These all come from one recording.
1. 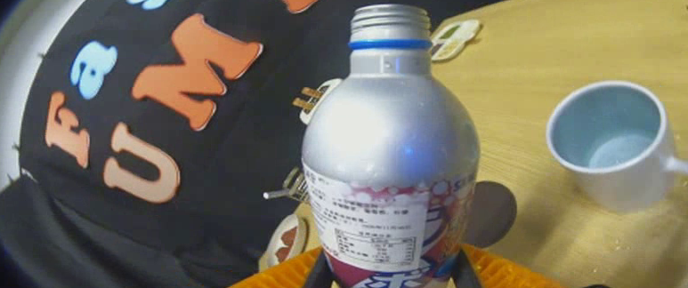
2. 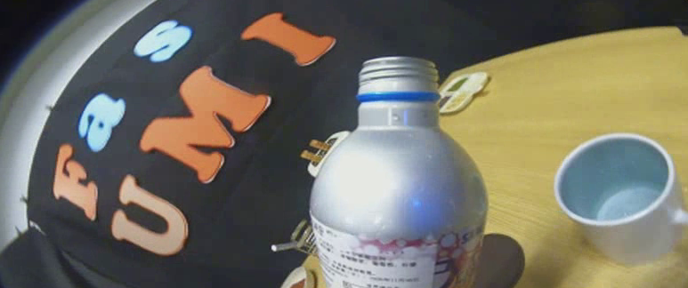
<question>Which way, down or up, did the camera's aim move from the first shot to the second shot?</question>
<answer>up</answer>
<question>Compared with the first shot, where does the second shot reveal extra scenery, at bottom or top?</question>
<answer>top</answer>
